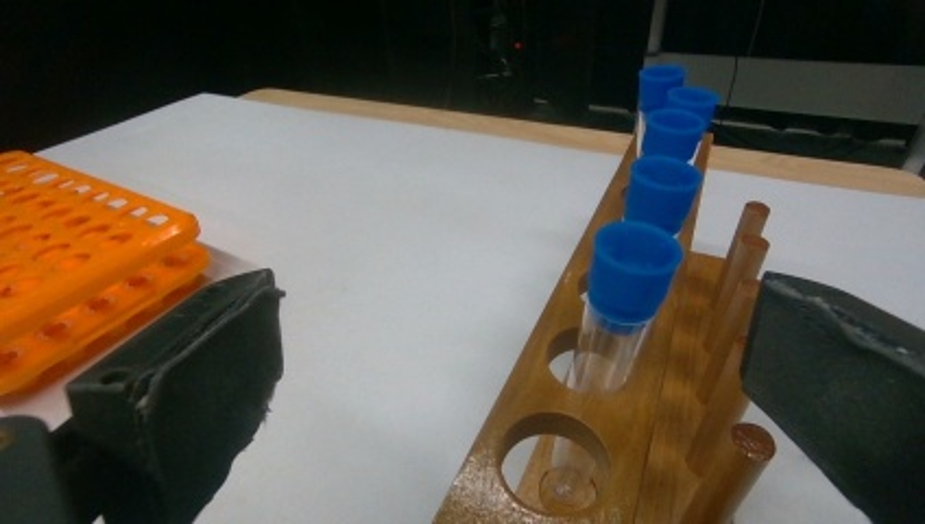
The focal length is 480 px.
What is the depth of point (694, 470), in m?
0.165
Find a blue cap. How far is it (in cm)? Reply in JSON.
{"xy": [666, 180], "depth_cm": 11.5}
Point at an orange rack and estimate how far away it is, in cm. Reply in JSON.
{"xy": [103, 256], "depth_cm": 24.5}
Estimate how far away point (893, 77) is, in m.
1.280
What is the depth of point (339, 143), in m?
0.477
